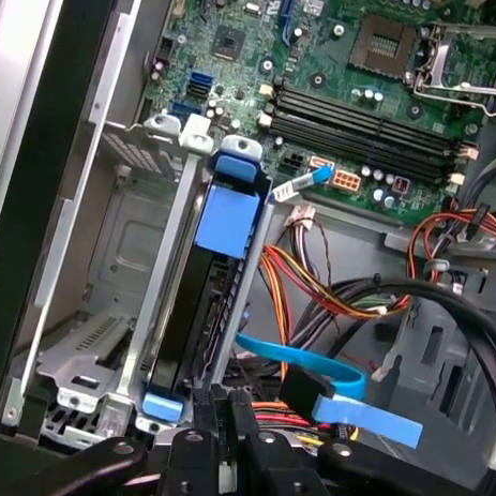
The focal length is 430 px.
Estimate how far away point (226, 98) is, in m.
0.319
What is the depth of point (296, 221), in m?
0.312
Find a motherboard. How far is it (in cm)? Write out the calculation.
Location: (303, 68)
Endpoints: (171, 12), (484, 111)
Size in pixels = sqrt((484 - 171)**2 + (111 - 12)**2) = 328 px
True size ~ 24.4 cm
Distance = focal length * true size / size in pixels = 430 * 24.4 / 328 = 32.0 cm
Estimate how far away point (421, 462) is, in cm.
27.0
